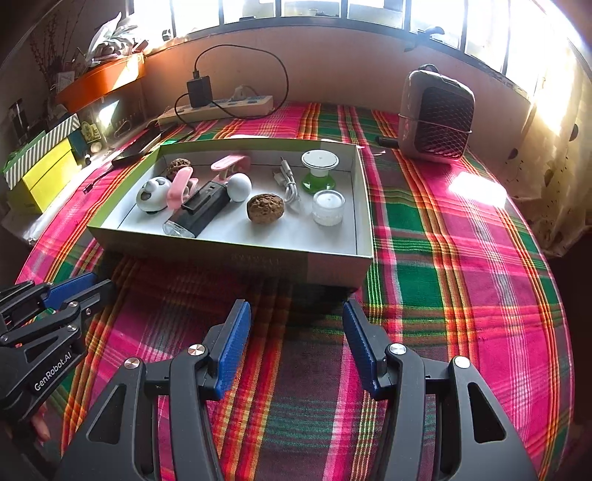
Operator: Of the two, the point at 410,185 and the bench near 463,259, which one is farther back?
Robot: the point at 410,185
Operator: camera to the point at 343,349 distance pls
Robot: roughly 5.0 inches
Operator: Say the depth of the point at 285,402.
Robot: roughly 4.2 inches
